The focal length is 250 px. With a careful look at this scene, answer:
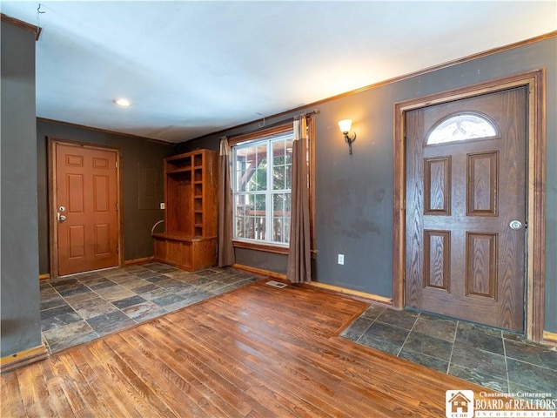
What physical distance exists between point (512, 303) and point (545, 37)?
6.91 feet

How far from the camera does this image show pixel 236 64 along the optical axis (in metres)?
2.23

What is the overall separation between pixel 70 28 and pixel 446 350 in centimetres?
359

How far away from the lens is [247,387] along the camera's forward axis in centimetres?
152

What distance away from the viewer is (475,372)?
163 cm

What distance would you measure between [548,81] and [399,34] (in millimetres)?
1208

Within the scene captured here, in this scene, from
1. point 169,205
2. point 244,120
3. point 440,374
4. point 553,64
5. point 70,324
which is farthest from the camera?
point 169,205

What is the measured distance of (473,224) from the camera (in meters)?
2.25

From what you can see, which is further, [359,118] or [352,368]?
[359,118]

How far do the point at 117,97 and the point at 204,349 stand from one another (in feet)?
9.45

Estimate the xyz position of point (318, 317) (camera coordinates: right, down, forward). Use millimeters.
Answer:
(392, 1050, 2422)

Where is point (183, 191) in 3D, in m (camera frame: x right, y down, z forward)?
(-1.91, -0.36, 5.00)

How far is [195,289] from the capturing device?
3184 millimetres

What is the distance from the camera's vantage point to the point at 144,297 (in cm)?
295

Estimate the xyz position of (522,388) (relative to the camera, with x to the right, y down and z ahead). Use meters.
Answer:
(1.45, 1.07, 1.48)

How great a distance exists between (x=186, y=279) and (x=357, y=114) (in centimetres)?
313

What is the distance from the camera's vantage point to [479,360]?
174 centimetres

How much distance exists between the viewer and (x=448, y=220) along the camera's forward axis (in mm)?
2357

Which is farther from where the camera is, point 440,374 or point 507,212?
point 507,212

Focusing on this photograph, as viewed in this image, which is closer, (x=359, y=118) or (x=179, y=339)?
(x=179, y=339)

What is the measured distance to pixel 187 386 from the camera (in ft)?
5.03

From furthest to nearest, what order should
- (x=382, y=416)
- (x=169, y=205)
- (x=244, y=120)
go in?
(x=169, y=205)
(x=244, y=120)
(x=382, y=416)

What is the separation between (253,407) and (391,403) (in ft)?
2.51
